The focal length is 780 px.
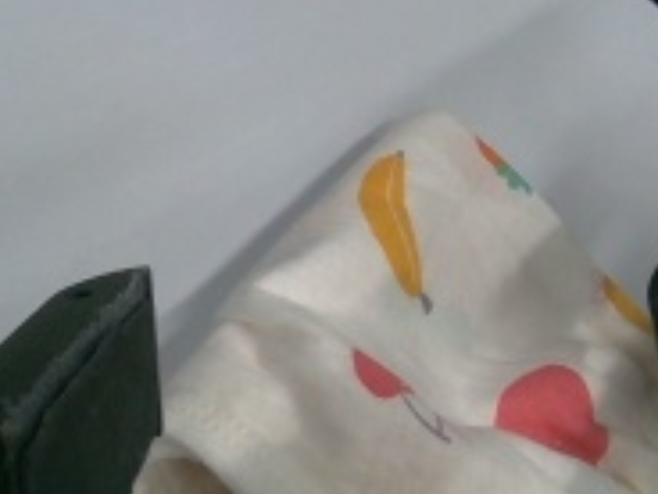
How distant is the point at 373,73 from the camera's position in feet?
0.859

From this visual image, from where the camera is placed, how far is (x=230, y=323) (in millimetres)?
154

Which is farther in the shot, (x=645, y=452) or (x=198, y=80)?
(x=198, y=80)

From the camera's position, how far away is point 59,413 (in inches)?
2.83

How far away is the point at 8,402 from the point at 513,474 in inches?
4.09

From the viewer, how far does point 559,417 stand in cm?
18.6

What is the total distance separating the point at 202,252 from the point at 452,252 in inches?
2.50

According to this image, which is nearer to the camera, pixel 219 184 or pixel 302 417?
pixel 302 417

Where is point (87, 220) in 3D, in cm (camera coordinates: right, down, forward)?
(-5.5, -0.6, 18.3)

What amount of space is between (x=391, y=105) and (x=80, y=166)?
0.106 metres

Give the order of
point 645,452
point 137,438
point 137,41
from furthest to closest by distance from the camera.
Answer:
point 137,41 > point 645,452 > point 137,438

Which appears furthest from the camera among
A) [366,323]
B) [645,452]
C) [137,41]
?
[137,41]

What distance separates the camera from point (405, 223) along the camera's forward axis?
0.634 ft

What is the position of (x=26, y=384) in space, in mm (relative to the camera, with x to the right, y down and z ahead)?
(-27, 12, 70)

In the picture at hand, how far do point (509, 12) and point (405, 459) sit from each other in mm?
241

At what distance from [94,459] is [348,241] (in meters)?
0.106

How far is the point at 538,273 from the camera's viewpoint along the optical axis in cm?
22.0

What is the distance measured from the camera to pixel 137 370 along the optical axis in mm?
94

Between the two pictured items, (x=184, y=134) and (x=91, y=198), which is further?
(x=184, y=134)

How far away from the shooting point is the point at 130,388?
0.091 m

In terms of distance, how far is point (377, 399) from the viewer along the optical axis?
5.55 inches

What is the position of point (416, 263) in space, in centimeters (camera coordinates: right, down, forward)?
(2.2, 0.4, 18.9)
